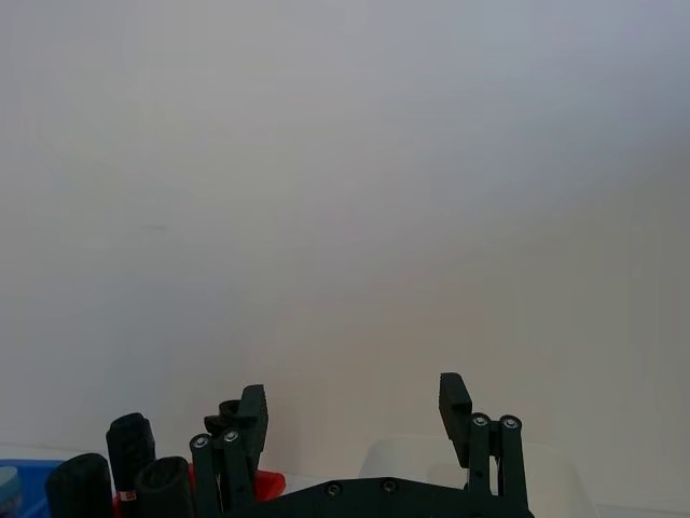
What is the depth value of point (19, 169)? -> Roughly 24.6 inches.
Would you say point (17, 345) sits under 20 inches away from the camera? -> Nope
Would you say point (384, 416) or point (413, 59) is farther from the camera? -> point (384, 416)
Which one is less deep in the scene, point (532, 18) or point (492, 364)? -> The closer one is point (532, 18).
